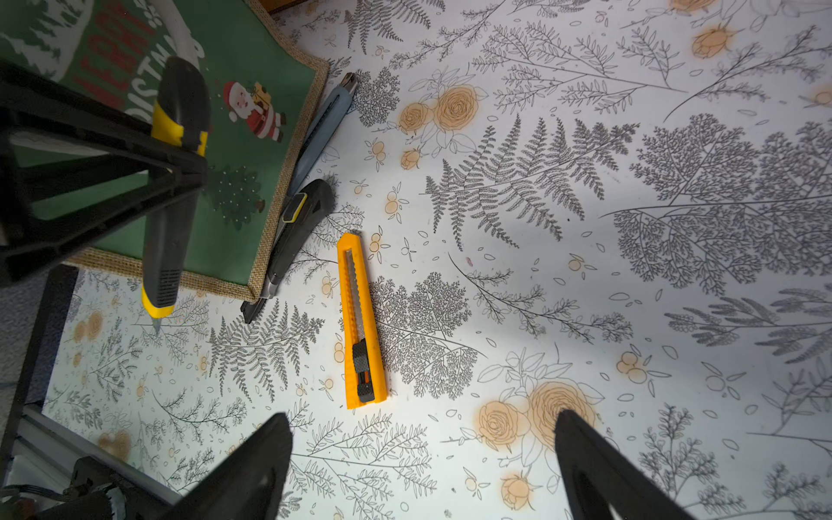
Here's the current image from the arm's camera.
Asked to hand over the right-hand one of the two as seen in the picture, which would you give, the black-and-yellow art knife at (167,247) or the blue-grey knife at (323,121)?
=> The blue-grey knife.
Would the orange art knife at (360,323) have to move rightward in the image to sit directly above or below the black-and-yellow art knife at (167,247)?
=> No.
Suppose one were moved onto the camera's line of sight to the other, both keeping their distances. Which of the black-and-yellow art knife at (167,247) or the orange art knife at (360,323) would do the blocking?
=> The black-and-yellow art knife.
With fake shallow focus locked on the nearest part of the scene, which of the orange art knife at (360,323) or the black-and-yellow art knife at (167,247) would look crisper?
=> The black-and-yellow art knife.
